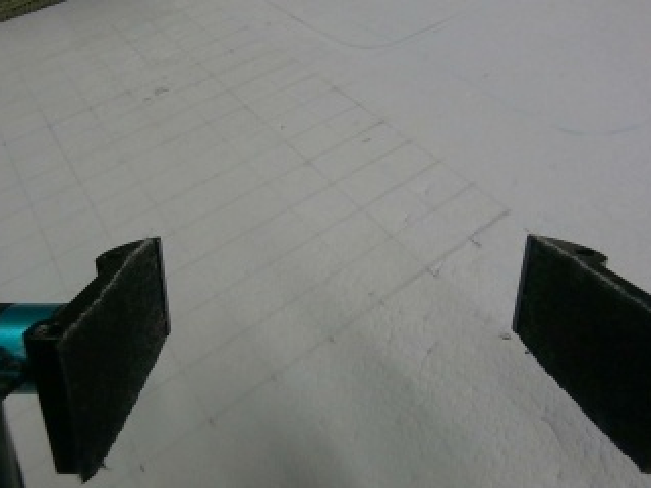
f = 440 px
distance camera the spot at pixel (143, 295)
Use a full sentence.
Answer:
The estimated depth of the spot at pixel (143, 295) from the camera is 0.088 m.
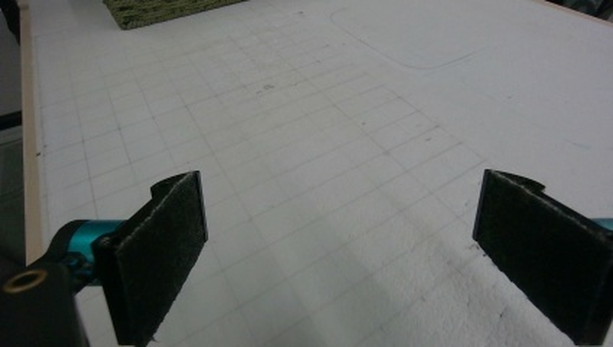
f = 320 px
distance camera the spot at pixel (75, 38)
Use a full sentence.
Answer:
The estimated depth of the spot at pixel (75, 38) from the camera is 0.313 m.
